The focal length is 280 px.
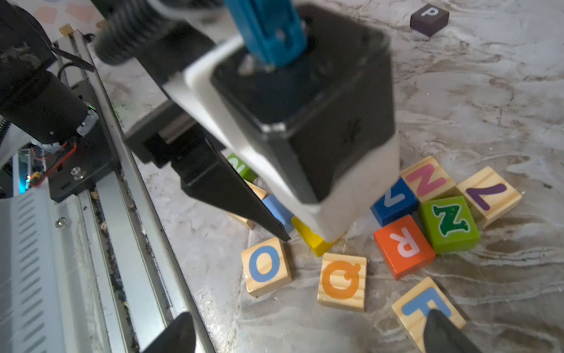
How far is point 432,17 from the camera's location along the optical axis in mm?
292

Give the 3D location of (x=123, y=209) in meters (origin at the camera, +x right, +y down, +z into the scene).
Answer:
(-0.151, 0.029, 0.292)

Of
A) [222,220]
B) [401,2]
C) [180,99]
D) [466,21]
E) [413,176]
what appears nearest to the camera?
[180,99]

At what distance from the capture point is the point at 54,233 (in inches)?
11.72

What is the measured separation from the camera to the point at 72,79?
1.534ft

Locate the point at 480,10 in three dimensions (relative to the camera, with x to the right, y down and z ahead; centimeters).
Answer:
(23.1, -18.0, 29.9)

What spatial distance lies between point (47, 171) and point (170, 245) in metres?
0.193

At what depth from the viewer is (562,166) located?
189 millimetres

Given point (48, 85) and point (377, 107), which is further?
point (48, 85)

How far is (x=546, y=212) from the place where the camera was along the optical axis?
0.583 ft

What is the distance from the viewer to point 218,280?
22.6 cm

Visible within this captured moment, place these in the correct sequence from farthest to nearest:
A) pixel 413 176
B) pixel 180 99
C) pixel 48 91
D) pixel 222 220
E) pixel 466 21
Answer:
pixel 48 91, pixel 466 21, pixel 222 220, pixel 413 176, pixel 180 99

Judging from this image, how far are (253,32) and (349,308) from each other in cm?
17.1

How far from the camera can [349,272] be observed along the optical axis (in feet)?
0.604

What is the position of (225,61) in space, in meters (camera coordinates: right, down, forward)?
(-0.012, -0.024, 0.064)

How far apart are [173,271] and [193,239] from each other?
2.7cm

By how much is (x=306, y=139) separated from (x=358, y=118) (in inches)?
0.51

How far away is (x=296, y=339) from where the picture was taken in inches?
7.40

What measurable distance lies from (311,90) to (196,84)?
0.031m

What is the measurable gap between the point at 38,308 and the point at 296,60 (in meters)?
0.309

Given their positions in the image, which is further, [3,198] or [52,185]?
[3,198]

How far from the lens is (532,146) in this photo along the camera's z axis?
203 millimetres

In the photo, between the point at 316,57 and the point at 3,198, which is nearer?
the point at 316,57
